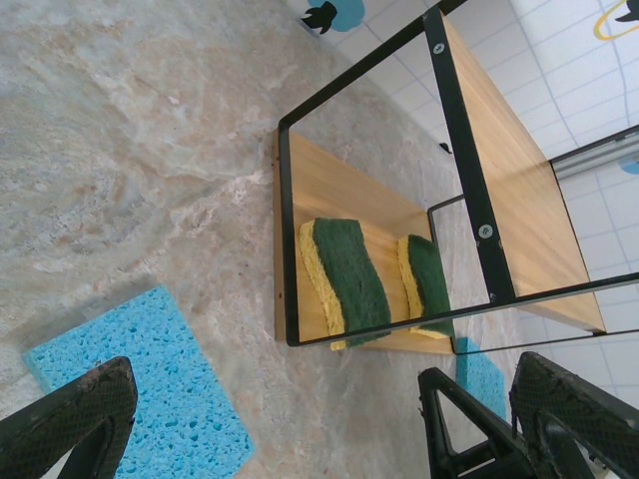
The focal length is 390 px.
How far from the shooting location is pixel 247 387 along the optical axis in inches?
10.64

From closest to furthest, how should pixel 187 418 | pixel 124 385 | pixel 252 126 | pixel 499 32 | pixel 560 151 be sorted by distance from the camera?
pixel 124 385
pixel 187 418
pixel 252 126
pixel 499 32
pixel 560 151

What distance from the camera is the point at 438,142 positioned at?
774mm

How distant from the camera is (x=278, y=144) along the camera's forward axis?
358 mm

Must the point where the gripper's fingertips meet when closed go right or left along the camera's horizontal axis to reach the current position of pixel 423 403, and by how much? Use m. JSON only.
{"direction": "right", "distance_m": 0.077}

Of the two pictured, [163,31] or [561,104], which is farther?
[561,104]

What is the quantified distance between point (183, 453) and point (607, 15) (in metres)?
0.713

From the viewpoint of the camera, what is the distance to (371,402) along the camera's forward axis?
1.194ft

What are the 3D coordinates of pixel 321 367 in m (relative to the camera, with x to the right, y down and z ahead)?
(0.003, 0.106, 0.329)

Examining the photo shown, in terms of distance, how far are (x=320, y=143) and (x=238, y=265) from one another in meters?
0.195

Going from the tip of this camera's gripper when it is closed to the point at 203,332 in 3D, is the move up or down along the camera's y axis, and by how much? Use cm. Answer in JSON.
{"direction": "down", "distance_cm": 2.7}

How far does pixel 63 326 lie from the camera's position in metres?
0.200

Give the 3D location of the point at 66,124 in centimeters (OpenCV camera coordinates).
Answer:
(-15.1, -7.0, 23.2)

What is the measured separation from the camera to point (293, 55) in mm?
441

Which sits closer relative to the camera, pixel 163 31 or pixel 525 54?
pixel 163 31

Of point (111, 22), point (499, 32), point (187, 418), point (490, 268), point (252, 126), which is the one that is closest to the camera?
point (490, 268)

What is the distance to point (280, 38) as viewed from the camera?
16.96 inches

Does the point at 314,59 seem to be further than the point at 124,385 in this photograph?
Yes

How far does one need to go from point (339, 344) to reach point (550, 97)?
24.04 inches

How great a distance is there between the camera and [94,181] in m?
0.234

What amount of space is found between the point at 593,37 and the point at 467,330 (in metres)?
0.464

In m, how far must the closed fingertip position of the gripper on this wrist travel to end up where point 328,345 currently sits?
0.255

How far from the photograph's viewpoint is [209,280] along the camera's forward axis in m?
0.273

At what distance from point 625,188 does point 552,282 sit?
704 mm

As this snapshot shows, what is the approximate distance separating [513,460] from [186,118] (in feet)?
1.067

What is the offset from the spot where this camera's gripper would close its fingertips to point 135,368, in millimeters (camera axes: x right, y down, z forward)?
(-99, 35, 112)

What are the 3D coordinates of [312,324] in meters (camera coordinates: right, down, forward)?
(-0.005, 0.068, 0.320)
